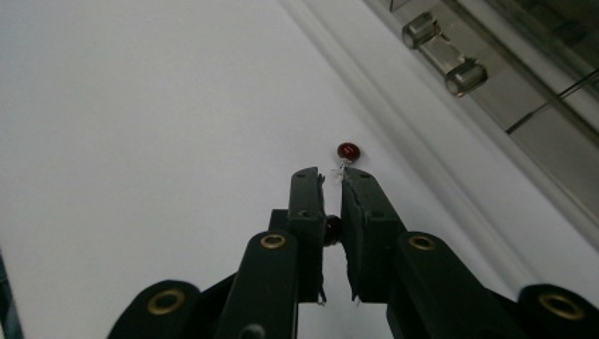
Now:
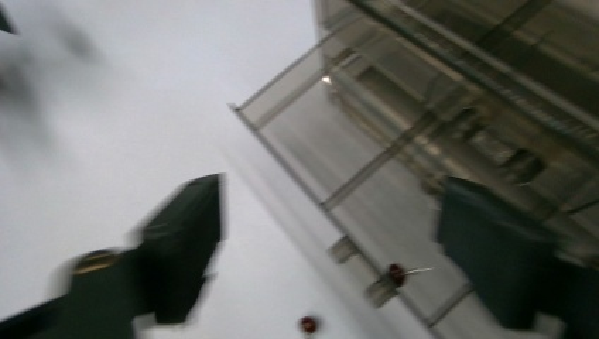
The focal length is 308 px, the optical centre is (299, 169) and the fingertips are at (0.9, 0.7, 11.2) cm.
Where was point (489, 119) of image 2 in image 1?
out of view
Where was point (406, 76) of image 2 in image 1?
out of view
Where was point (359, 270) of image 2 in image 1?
[441, 52]
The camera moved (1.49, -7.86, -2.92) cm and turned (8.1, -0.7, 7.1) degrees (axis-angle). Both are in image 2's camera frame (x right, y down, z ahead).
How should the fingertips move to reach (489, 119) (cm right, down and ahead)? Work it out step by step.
In image 1: out of view, so can't triangulate
Estimated depth ≈ 11.7 cm
Right of the camera = (x - centre x) × depth / focal length = (489 - 299) × 11.7 / 308 = 7.2 cm
Down from the camera = (y - centre y) × depth / focal length = (119 - 169) × 11.7 / 308 = -1.9 cm
Offset = (right, down, depth) - fingertips = (7.2, -1.9, 11.7) - (0.9, 0.7, 11.2) = (6.3, -2.6, 0.5) cm
Would the fingertips close on that exact spot? no
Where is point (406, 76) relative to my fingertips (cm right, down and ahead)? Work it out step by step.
In image 1: out of view, so can't triangulate
Estimated depth ≈ 14.4 cm
Right of the camera = (x - centre x) × depth / focal length = (406 - 299) × 14.4 / 308 = 5.0 cm
Down from the camera = (y - centre y) × depth / focal length = (76 - 169) × 14.4 / 308 = -4.3 cm
Offset = (right, down, depth) - fingertips = (5.0, -4.3, 14.4) - (0.9, 0.7, 11.2) = (4.1, -5.0, 3.2) cm
Would the fingertips close on that exact spot? no
